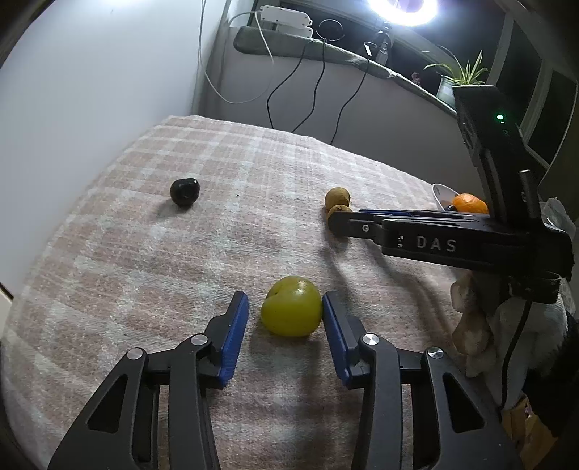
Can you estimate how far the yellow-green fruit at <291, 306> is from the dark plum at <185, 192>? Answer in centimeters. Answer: The distance is about 12.0 centimeters.
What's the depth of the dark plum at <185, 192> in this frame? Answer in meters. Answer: Roughly 0.159 meters.
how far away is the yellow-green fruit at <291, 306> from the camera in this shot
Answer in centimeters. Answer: It's 10.6 centimeters away.
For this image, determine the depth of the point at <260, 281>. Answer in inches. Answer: 5.5 inches, roughly.
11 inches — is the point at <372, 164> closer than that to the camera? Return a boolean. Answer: False
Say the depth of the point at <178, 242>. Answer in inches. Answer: About 5.6 inches.
